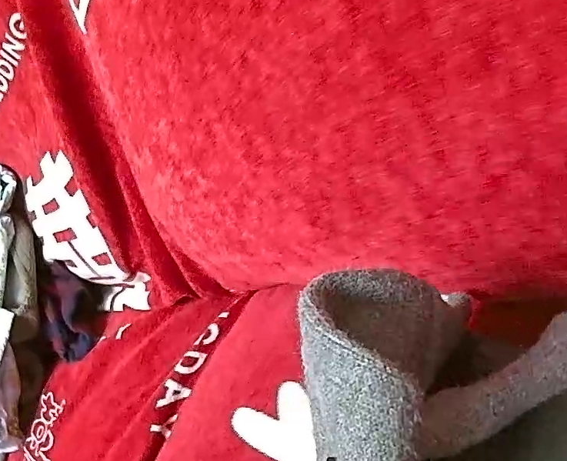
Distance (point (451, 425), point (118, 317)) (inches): 26.6
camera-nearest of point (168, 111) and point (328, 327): point (328, 327)
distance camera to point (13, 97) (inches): 21.6
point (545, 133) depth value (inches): 5.7
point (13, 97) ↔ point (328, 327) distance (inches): 24.3
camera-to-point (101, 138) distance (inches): 17.5
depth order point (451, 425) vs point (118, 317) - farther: point (118, 317)
